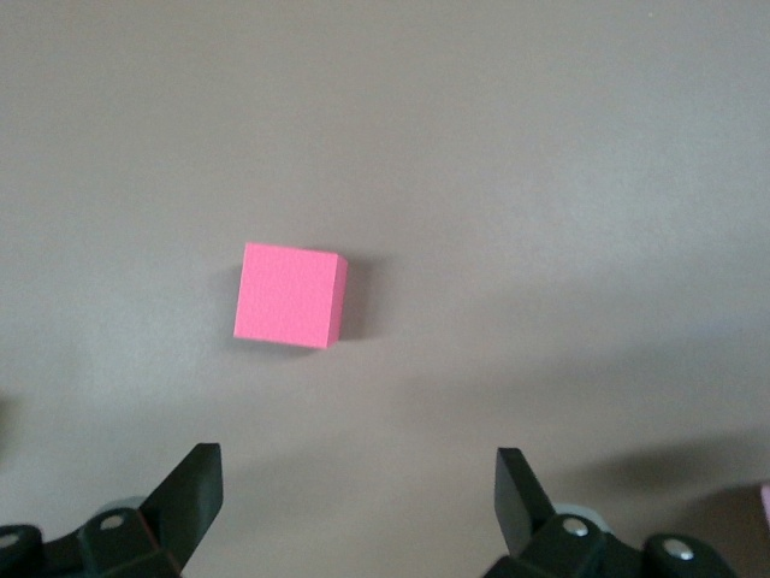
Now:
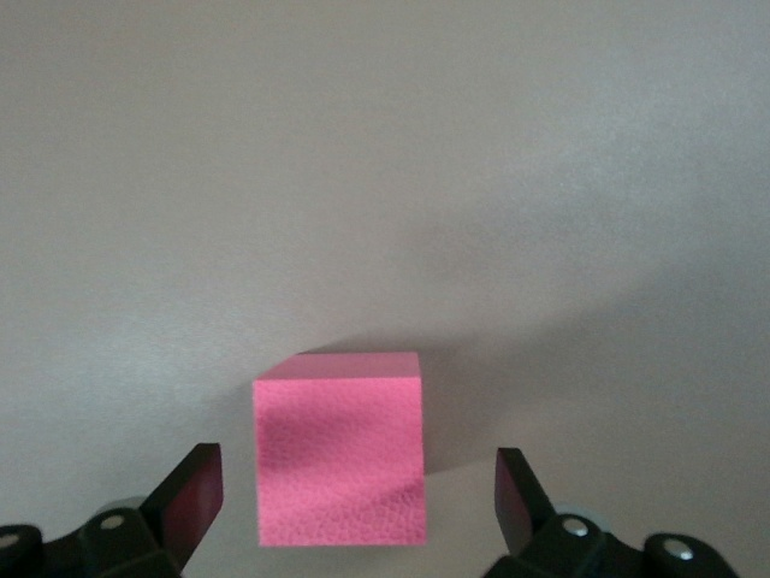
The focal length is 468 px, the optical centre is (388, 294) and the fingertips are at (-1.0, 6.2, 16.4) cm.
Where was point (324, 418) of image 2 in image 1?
[281, 270]
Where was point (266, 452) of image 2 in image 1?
[246, 283]
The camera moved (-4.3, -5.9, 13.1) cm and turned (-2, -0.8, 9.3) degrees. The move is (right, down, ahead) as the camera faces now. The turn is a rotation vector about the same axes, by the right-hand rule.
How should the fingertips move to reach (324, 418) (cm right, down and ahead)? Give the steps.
Same point in image 1: (281, 270)
Lens distortion: small
Without the rotation = (281, 270) rotated by (2, 0.8, -9.3) degrees = (284, 271)
Disparity in y = 271 - 418 = -147 px
Pixels from centre = 271 - 294 = -23 px
Depth = (focal length · move down - pixels from centre · move ahead) / disparity = (468 · (-5.9) - (-23) · 13.1) / (-147) = (-2761.2 - (-301.3)) / (-147) = -2459.9 / (-147) = 16.7 cm
Right of the camera = (x - centre x) · depth / focal length = (324 - 388) · 16.7 / 468 = -2.3 cm
Down from the camera = (y - centre y) · depth / focal length = (418 - 294) · 16.7 / 468 = 4.4 cm
Offset = (right, down, depth) - fingertips = (-2.3, 4.4, 16.7) - (-1.0, 6.2, 16.4) = (-1.3, -1.8, 0.3) cm
Between the fingers? maybe
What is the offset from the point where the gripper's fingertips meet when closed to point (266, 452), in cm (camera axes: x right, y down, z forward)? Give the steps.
Same point in image 1: (246, 283)
Lens distortion: small
Without the rotation = (246, 283) rotated by (2, 0.8, -9.3) degrees = (252, 289)
Disparity in y = 289 - 452 = -163 px
Pixels from centre = 289 - 294 = -5 px
Depth = (focal length · move down - pixels from centre · move ahead) / disparity = (468 · (-5.9) - (-5) · 13.1) / (-163) = (-2761.2 - (-65.5)) / (-163) = -2695.7 / (-163) = 16.5 cm
Right of the camera = (x - centre x) · depth / focal length = (266 - 388) · 16.5 / 468 = -4.3 cm
Down from the camera = (y - centre y) · depth / focal length = (452 - 294) · 16.5 / 468 = 5.6 cm
Offset = (right, down, depth) - fingertips = (-4.3, 5.6, 16.5) - (-1.0, 6.2, 16.4) = (-3.3, -0.6, 0.1) cm
Between the fingers? maybe
